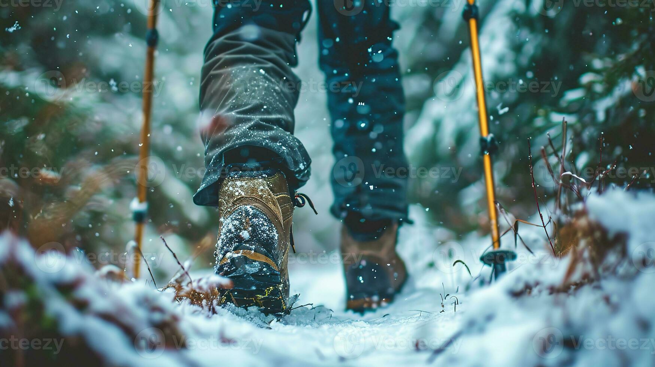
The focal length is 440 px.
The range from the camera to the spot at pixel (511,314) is 27.7 centimetres.
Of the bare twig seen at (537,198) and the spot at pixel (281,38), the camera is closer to the bare twig seen at (537,198).
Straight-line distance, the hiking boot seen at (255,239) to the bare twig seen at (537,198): 36.7 centimetres.
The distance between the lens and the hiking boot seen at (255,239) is 56.1 centimetres.
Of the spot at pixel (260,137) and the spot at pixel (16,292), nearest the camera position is the spot at pixel (16,292).
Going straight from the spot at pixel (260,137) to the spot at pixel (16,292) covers 41.6 centimetres.
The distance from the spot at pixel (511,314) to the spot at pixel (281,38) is 62.9 centimetres.
